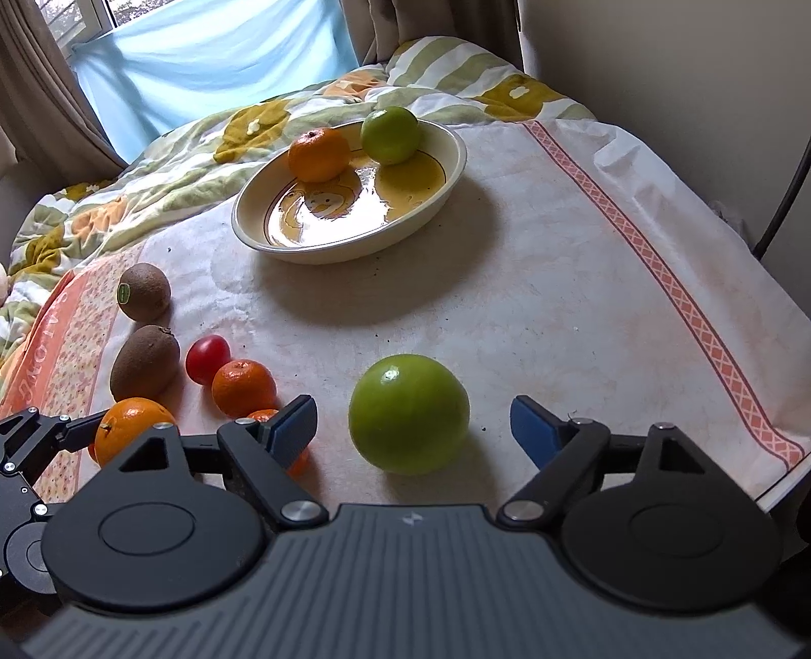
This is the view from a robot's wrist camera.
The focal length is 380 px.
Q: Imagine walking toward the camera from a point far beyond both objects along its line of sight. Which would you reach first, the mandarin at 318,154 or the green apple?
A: the mandarin
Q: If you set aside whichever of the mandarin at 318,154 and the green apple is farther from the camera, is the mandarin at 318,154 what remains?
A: no
